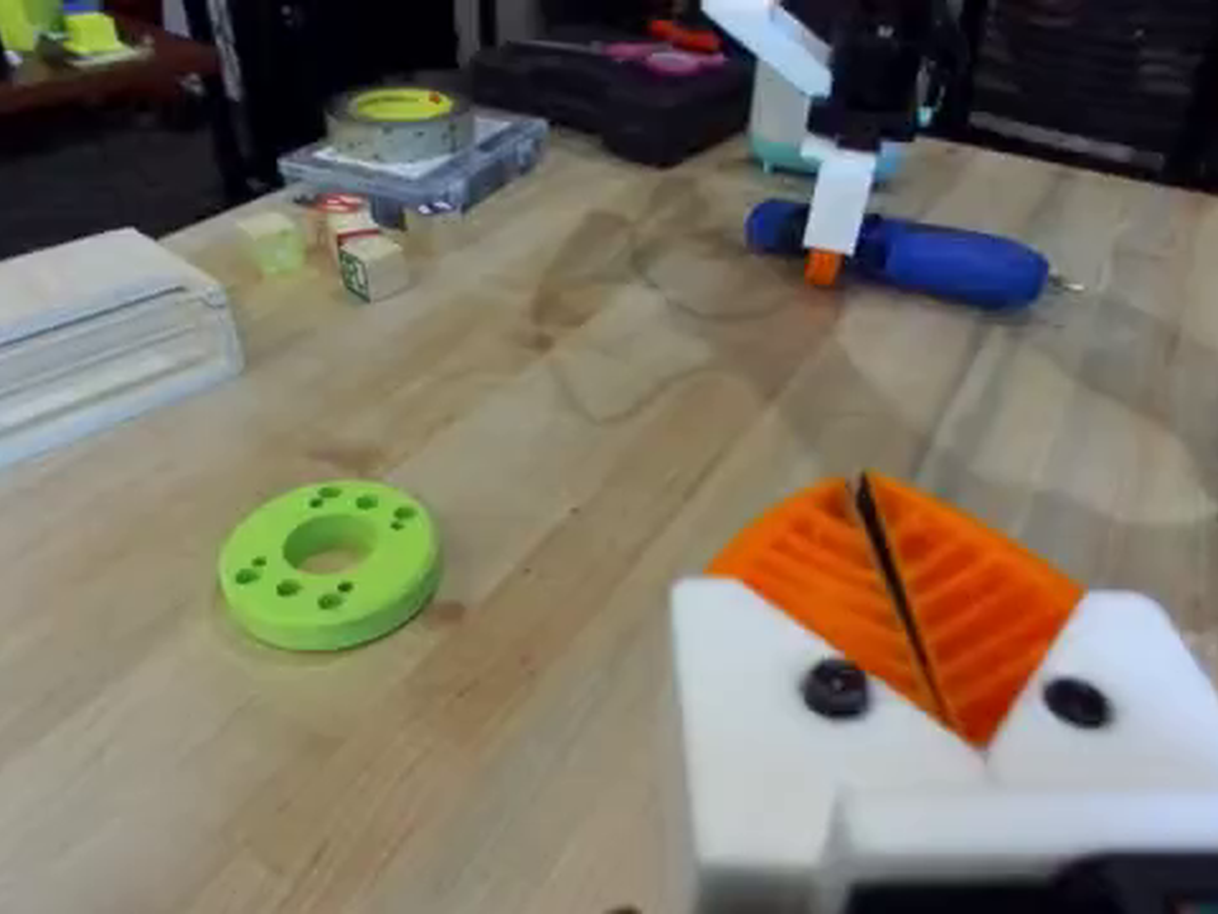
The green disc is how far from the camera? Measure in cm. Round it.
36 cm.
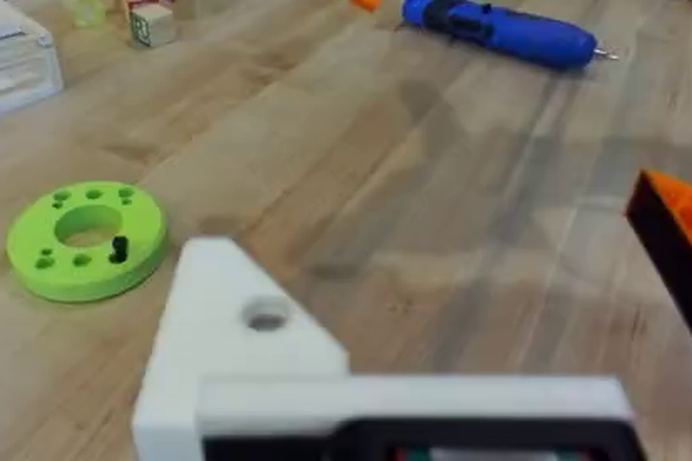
The blue screwdriver is how far from the camera? Measure in cm. Round it.
61 cm.
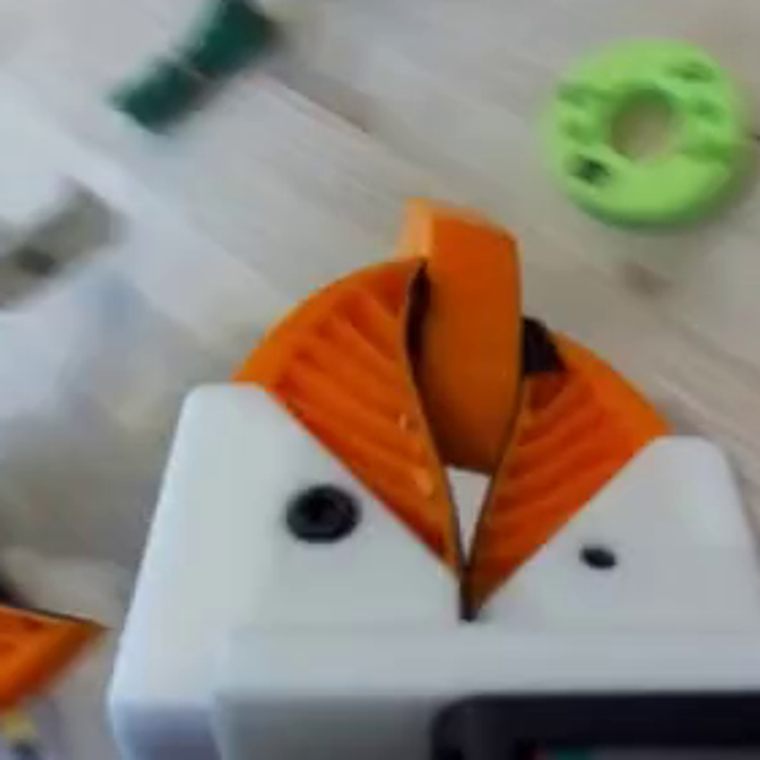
The green round disc at (645, 79) is how far from the camera? Measure in cm. Round it.
45 cm.
